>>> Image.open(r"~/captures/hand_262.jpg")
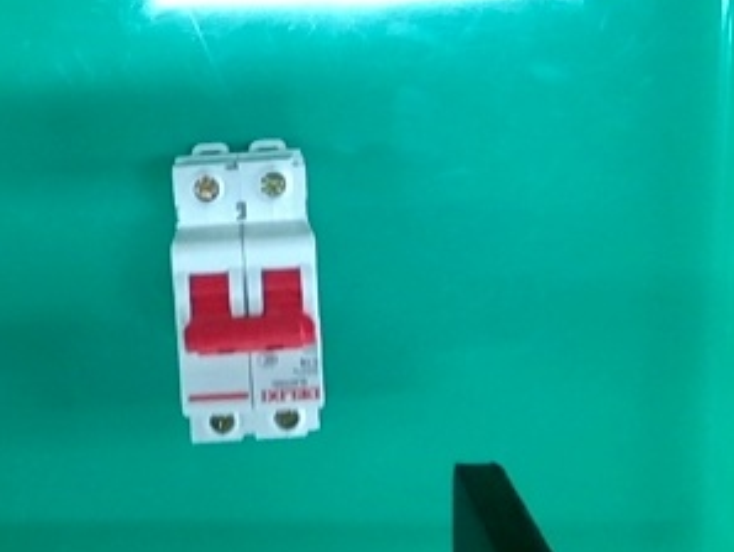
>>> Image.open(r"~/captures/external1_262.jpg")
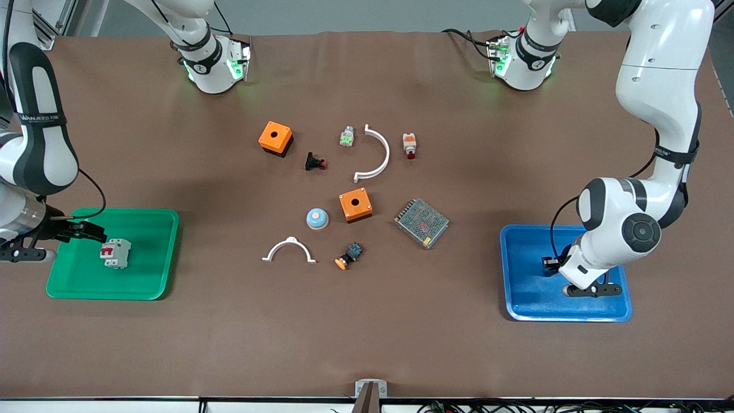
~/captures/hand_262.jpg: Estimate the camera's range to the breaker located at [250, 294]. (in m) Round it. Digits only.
0.23
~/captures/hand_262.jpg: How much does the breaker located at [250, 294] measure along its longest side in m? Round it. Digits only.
0.08
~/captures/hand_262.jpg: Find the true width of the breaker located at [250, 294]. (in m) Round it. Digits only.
0.04
